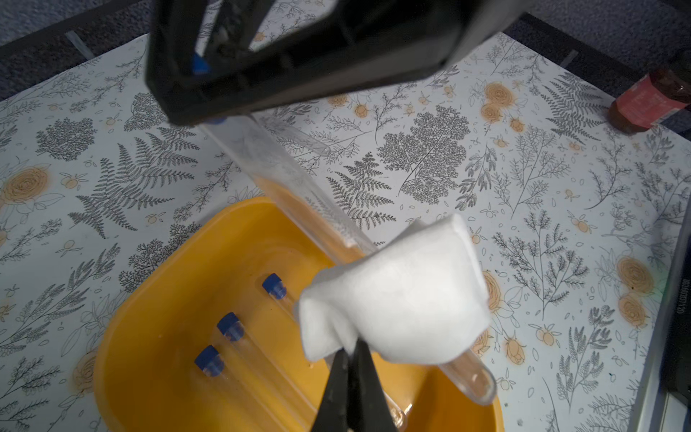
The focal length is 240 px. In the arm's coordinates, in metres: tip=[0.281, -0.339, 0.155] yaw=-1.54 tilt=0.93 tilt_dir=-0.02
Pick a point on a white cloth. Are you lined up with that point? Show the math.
White cloth: at (437, 302)
Where the gripper would land if lowered vertically: (338, 347)
Gap right in the image ≈ 0.025 m
Gap up in the image ≈ 0.014 m
Image right, in the arm's axes = (cos(yaw), sin(yaw)) = (cos(-1.54), sin(-1.54)) = (0.031, -1.000)
Image up, in the arm's axes = (-sin(yaw), cos(yaw)) = (1.000, 0.031)
Move = gap right * image right + gap up * image up = 0.025 * (0.031, -1.000) + 0.014 * (1.000, 0.031) = (0.015, -0.025) m
Goal = tip + move = (0.281, -0.339) + (0.015, -0.025) = (0.296, -0.364) m
Length of the move = sqrt(0.015^2 + (-0.025)^2) = 0.029 m
Lined up (within 0.02 m)? 0.029 >= 0.02, so no
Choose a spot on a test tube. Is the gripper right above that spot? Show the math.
Test tube: at (209, 362)
Where the gripper would land if lowered vertically: (338, 347)
Gap right in the image ≈ -0.102 m
Gap up in the image ≈ -0.009 m
Image right, in the arm's axes = (cos(yaw), sin(yaw)) = (cos(-1.54), sin(-1.54)) = (0.031, -1.000)
Image up, in the arm's axes = (-sin(yaw), cos(yaw)) = (1.000, 0.031)
Move = gap right * image right + gap up * image up = -0.102 * (0.031, -1.000) + (-0.009) * (1.000, 0.031) = (-0.012, 0.102) m
Goal = tip + move = (0.281, -0.339) + (-0.012, 0.102) = (0.269, -0.237) m
Length of the move = sqrt((-0.012)^2 + 0.102^2) = 0.103 m
Lined up (within 0.02 m)? 0.103 >= 0.02, so no
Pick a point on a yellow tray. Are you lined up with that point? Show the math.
Yellow tray: at (152, 392)
Where the gripper would land if lowered vertically: (338, 347)
Gap right in the image ≈ -0.128 m
Gap up in the image ≈ -0.024 m
Image right, in the arm's axes = (cos(yaw), sin(yaw)) = (cos(-1.54), sin(-1.54)) = (0.031, -1.000)
Image up, in the arm's axes = (-sin(yaw), cos(yaw)) = (1.000, 0.031)
Move = gap right * image right + gap up * image up = -0.128 * (0.031, -1.000) + (-0.024) * (1.000, 0.031) = (-0.028, 0.127) m
Goal = tip + move = (0.281, -0.339) + (-0.028, 0.127) = (0.253, -0.212) m
Length of the move = sqrt((-0.028)^2 + 0.127^2) = 0.130 m
Lined up (within 0.02 m)? 0.130 >= 0.02, so no
